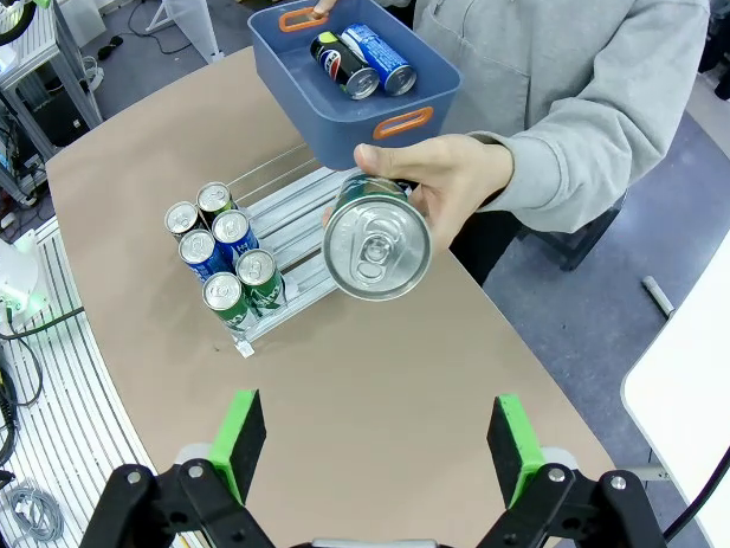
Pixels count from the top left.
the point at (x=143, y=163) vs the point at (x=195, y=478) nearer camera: the point at (x=195, y=478)
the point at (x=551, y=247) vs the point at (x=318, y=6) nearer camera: the point at (x=318, y=6)
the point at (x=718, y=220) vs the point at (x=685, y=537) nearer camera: the point at (x=685, y=537)
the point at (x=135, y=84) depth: 201 centimetres
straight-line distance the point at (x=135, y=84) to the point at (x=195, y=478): 255 centimetres
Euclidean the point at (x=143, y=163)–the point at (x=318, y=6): 48 centimetres
